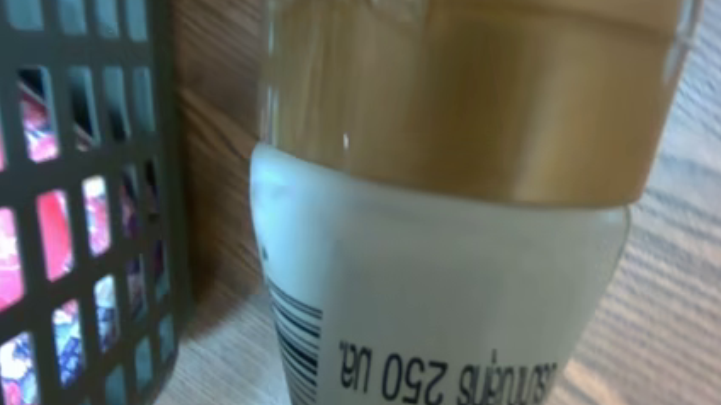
Q: What is the distance between the spot at pixel <165, 50> and the spot at pixel <679, 162>, measured point to point (cm)?
A: ~24.5 centimeters
Q: Distance, the spot at pixel <177, 193> to the spot at pixel <699, 373> (cm)?
A: ~27.5 centimeters
Q: camera to the spot at pixel <640, 216> distance pls
I need it in cm.
A: ~25.2 centimeters
Q: I want to know how far the spot at pixel <679, 162> is from the camera. I need it in cm.
A: ~24.4 centimeters
Q: Between the spot at pixel <711, 330> and the spot at pixel <145, 99>, how far is it (cm)?
A: ~28.7 centimeters
Q: At what distance from the camera does the spot at pixel <699, 373> appear (cm)?
A: ~26.2 centimeters
Q: From this vantage point, how far off is the spot at pixel <177, 193> (cm)?
A: ~28.4 centimeters
Q: Please report the distance between the lens and the spot at pixel <711, 330>. I need it in cm.
A: ~25.7 centimeters
